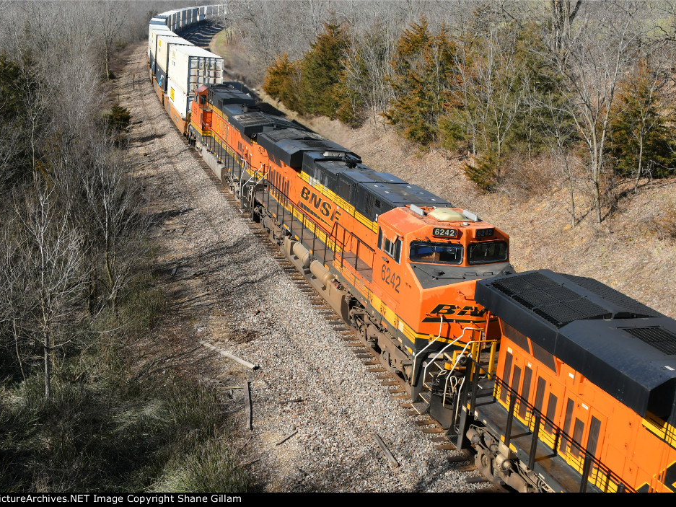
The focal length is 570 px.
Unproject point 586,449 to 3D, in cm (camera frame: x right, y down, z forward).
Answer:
(354, 280, 813)

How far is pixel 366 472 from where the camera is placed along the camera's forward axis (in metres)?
10.2

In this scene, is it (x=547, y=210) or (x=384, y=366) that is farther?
(x=547, y=210)

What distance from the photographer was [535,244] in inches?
826

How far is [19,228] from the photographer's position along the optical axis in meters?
16.1

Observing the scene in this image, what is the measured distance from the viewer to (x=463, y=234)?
38.5ft

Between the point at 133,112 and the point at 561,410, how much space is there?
42870mm

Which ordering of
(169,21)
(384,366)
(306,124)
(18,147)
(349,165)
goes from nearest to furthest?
(384,366) < (349,165) < (18,147) < (306,124) < (169,21)

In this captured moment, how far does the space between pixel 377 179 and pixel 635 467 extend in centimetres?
991

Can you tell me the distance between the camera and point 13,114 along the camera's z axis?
25923 millimetres

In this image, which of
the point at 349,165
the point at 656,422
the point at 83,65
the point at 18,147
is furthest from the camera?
the point at 83,65

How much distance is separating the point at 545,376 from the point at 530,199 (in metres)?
15.8

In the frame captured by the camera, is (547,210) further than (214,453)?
Yes

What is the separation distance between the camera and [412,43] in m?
33.0

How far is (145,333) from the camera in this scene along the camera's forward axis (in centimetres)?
1580

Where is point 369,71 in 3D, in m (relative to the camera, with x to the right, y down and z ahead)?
(2.09, -12.28, 38.63)

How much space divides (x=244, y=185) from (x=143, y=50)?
63474mm

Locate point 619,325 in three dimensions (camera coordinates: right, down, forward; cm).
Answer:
(390, 100, 790)

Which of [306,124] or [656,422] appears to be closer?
[656,422]

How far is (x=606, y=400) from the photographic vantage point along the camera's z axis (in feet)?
25.6

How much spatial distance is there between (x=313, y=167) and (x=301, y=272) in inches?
135

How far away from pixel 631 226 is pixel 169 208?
60.1 feet

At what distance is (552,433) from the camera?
885cm
